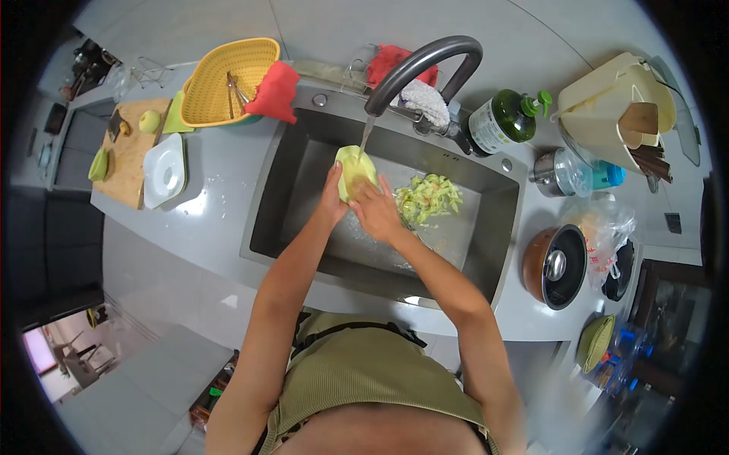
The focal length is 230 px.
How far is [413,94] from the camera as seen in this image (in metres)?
0.337

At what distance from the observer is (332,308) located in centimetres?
50.3

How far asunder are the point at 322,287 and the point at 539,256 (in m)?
0.537

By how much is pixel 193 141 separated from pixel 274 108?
280 millimetres

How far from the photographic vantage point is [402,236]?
438 mm

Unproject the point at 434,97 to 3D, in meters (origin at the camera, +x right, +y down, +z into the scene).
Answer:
(0.123, -0.228, 0.343)

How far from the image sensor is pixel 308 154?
0.686 meters

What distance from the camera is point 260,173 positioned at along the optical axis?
490mm

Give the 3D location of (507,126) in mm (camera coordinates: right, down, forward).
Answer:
(273, -196, 349)

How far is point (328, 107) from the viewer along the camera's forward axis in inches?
19.53

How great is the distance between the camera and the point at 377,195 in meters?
0.471

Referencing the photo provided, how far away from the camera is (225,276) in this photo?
490mm

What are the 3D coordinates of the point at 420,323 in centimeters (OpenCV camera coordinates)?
(13.9, 22.7, 52.4)

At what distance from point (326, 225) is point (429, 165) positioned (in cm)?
42.4

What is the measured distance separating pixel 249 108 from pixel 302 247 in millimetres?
305

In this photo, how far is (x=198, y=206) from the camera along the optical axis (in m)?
0.481

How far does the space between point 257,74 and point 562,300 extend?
3.418 ft

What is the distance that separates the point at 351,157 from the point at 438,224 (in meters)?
0.383
